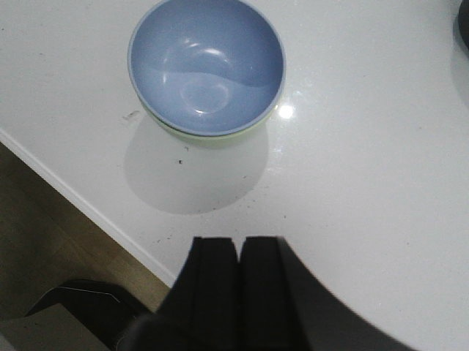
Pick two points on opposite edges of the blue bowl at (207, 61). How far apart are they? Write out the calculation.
Actual size ≈ 13.4 cm
Opposite edges: (128, 68), (283, 68)
Apparent size = 283 - 128 = 155 px
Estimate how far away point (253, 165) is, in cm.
35.2
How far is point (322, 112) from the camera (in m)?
0.376
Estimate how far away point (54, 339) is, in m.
0.690
